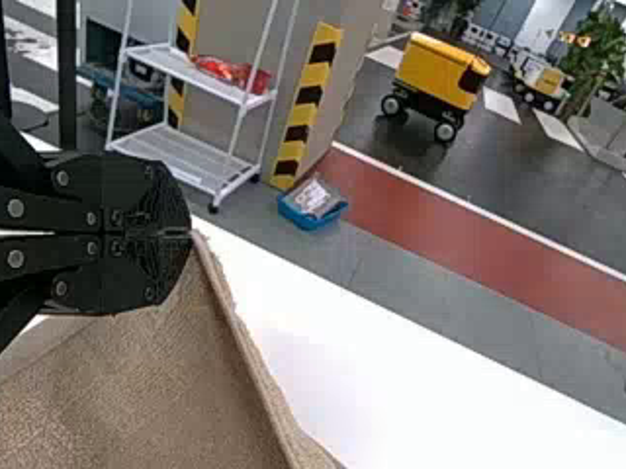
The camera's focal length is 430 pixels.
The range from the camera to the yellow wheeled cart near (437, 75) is 3.5m.
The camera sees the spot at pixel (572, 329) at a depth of 1.9m.
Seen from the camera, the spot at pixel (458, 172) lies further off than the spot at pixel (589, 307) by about 1.1m.
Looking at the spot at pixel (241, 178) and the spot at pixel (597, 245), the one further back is the spot at pixel (597, 245).
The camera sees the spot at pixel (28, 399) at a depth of 0.2m.
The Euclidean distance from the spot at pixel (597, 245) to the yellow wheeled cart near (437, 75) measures 1.8m.
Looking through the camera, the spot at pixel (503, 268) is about 2.2m away.
